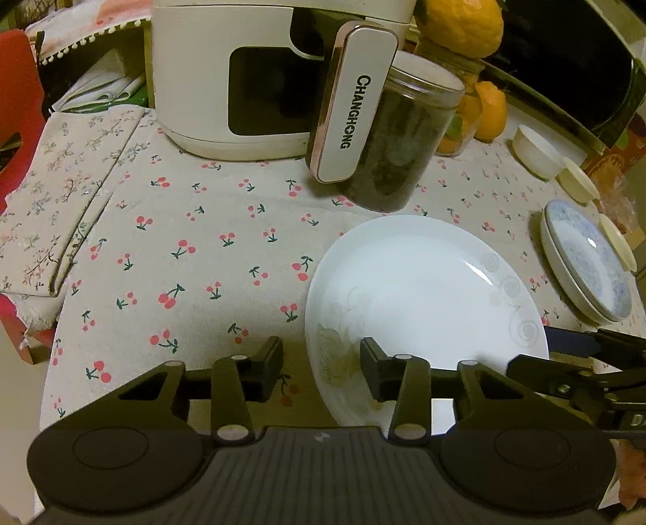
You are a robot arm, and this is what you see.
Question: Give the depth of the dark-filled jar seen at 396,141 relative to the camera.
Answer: 18.7 centimeters

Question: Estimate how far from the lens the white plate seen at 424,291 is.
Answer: 19.7 centimeters

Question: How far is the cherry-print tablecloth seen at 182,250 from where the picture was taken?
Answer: 18.5 centimeters

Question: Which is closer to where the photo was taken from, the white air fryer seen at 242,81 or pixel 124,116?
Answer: the white air fryer seen at 242,81

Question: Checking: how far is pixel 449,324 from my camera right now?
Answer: 18.9 centimeters

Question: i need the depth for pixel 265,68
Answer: 16.6 centimeters

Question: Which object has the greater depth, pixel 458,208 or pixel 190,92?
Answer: pixel 458,208

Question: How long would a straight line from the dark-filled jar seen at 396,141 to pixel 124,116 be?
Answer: 37.0 centimeters

